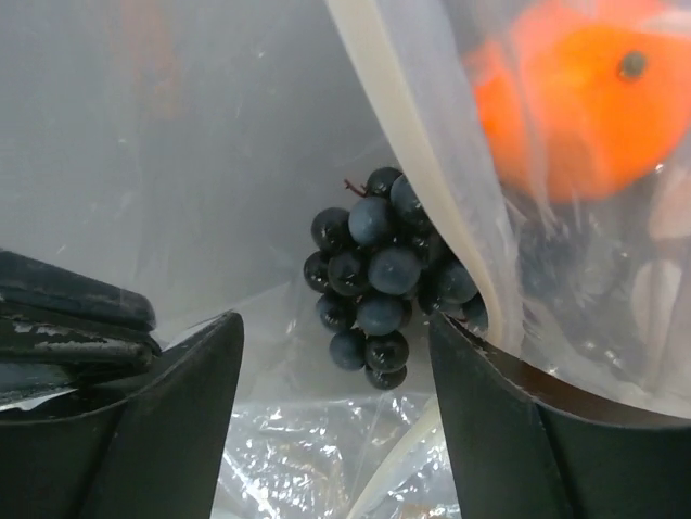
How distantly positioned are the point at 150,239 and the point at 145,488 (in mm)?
185

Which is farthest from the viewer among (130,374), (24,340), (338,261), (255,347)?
(255,347)

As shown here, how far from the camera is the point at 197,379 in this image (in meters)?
0.10

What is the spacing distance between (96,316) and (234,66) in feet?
0.62

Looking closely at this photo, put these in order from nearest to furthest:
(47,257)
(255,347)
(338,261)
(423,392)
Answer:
(338,261) → (423,392) → (255,347) → (47,257)

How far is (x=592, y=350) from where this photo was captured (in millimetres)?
181

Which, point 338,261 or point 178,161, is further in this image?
point 178,161

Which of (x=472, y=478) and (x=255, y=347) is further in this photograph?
(x=255, y=347)

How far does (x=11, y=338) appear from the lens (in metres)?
0.06

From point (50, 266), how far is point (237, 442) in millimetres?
184

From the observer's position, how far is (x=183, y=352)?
10.2 cm

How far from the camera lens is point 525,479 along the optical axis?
0.07m

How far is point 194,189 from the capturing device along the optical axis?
0.23m

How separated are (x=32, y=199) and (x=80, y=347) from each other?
0.24m

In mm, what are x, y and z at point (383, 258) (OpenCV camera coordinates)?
(14, 0, 157)

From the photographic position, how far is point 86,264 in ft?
0.80

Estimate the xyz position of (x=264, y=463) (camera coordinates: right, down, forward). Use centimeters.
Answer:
(-4.3, 10.8, 22.4)

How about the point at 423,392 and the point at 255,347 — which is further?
the point at 255,347

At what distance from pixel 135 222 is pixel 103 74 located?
3.40 inches

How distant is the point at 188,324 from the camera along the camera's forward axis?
232 millimetres

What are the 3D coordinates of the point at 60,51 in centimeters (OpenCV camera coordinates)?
(-16.5, -12.0, 24.5)

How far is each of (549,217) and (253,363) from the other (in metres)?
0.16

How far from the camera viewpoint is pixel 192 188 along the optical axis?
23.0cm
